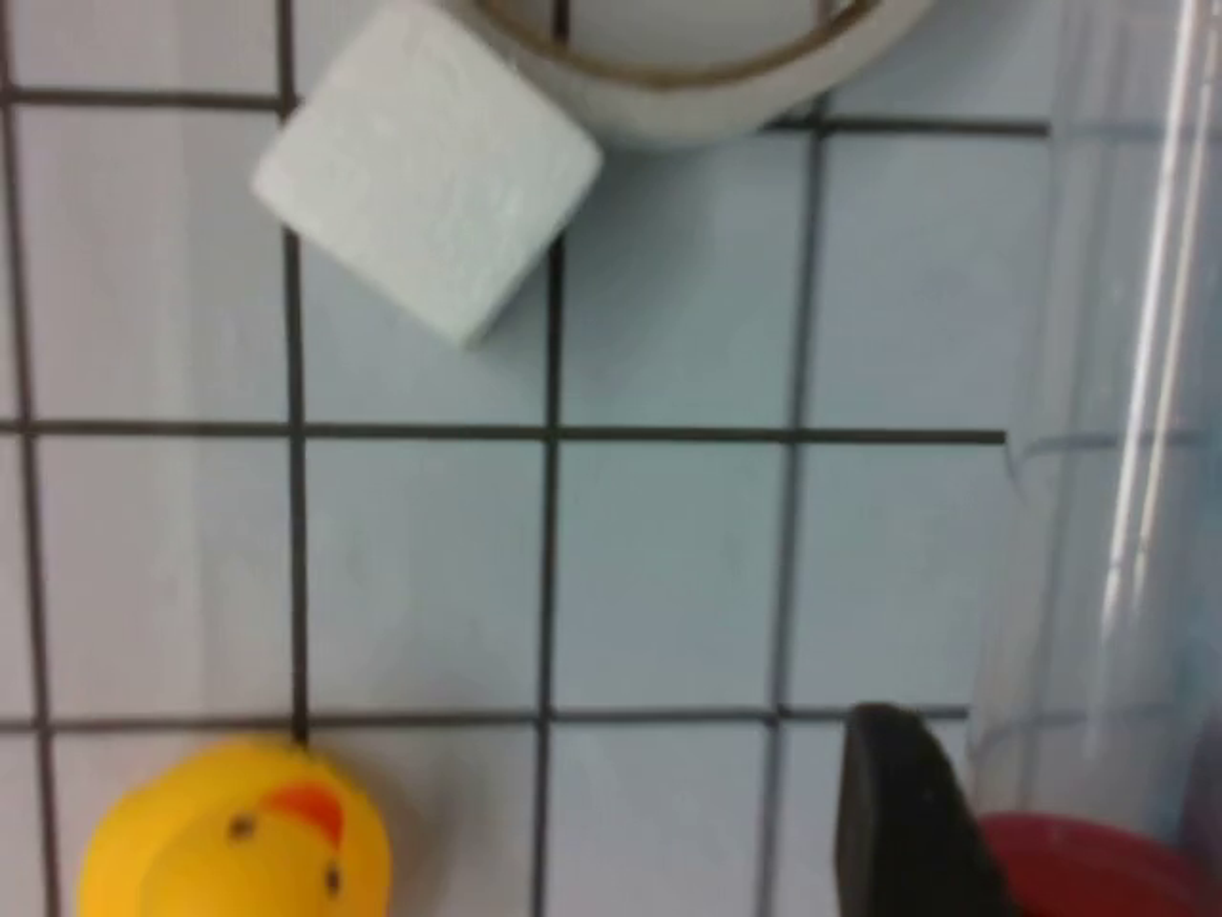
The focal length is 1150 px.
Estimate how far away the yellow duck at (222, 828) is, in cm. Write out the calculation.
True span ≈ 4.8 cm
Edges: (98, 828), (384, 828)
Span in the image = 384 − 98 = 286 px
Distance from the camera = focal length × true span ÷ span in the image = 1150 × 4.8 ÷ 286 = 19.3 cm
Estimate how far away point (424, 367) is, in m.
0.205
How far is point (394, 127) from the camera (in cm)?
16.1
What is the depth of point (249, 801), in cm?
19.2
